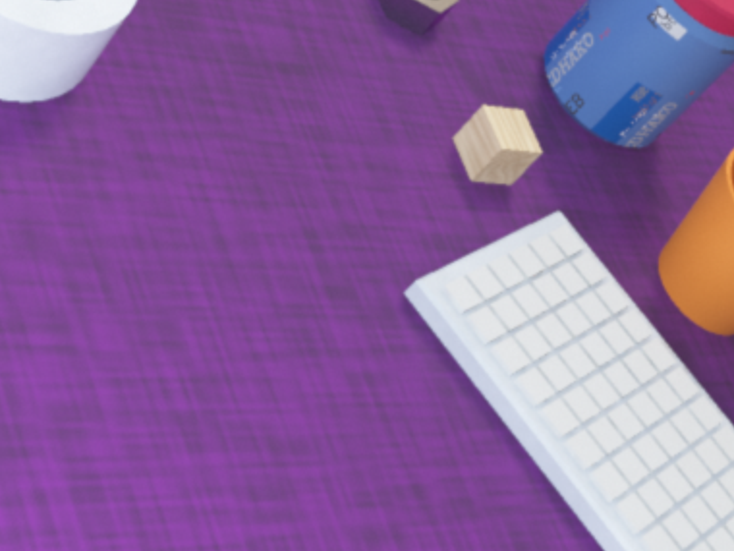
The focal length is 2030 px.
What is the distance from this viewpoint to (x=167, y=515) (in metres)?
0.828

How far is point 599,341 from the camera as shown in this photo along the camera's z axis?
102.3 centimetres

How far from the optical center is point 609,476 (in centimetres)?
96.6

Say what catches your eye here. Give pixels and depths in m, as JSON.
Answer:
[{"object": "jar", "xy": [657, 31], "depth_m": 1.102}, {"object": "cube", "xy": [497, 145], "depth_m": 1.056}]

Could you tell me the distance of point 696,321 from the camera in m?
1.106

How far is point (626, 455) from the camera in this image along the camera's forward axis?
982 mm
